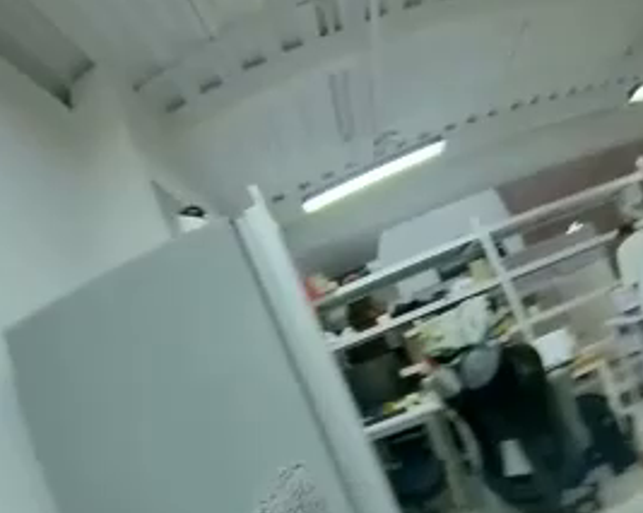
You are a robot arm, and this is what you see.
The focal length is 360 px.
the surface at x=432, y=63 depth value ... 2.9 m
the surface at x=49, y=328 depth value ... 0.6 m
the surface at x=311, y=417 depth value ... 0.5 m
